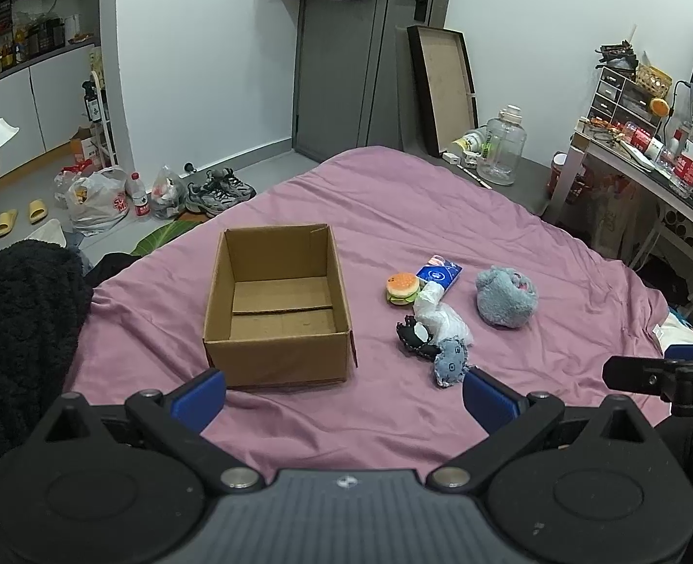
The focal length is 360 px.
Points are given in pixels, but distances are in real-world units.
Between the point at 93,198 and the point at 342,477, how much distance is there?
1527 mm

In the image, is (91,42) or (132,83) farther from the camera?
(91,42)

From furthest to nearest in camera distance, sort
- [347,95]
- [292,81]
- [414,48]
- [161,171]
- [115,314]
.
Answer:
[292,81], [347,95], [161,171], [414,48], [115,314]

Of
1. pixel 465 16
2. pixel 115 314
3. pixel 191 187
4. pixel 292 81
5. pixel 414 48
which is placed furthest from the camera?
pixel 292 81

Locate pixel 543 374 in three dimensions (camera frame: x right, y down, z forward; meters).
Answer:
(0.272, 0.126, 0.435)

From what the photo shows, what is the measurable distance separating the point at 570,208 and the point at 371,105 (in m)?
0.935

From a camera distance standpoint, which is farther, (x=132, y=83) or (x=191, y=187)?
(x=191, y=187)

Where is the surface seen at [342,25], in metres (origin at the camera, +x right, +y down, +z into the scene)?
(-0.017, -1.134, 1.309)

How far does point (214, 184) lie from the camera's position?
1343 millimetres

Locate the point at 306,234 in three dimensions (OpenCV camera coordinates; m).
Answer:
(-0.055, -0.066, 0.491)

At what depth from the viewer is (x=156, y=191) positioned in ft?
4.282

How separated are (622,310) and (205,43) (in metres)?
1.641

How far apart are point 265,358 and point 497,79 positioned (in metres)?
1.218

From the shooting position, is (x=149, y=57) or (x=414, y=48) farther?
(x=149, y=57)

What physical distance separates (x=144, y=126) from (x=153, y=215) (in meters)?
0.376

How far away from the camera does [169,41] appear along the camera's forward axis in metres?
1.046

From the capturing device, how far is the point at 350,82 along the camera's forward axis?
1459 mm

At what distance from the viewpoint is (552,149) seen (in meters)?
1.052

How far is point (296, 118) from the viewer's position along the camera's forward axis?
1789mm

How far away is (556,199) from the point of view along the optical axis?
84.9cm

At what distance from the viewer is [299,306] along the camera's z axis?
1.623ft

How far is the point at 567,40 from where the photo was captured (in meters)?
0.801

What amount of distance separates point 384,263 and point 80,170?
1.582 m
